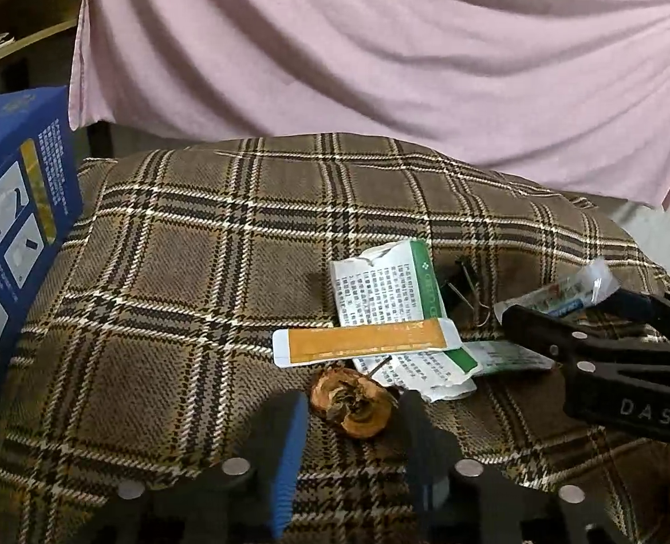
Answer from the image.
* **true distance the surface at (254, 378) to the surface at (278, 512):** 2 inches
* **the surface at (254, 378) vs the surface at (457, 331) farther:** the surface at (457, 331)
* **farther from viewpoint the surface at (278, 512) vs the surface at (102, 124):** the surface at (102, 124)
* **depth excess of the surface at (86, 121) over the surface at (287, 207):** 18 inches
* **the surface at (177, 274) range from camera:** 6 inches
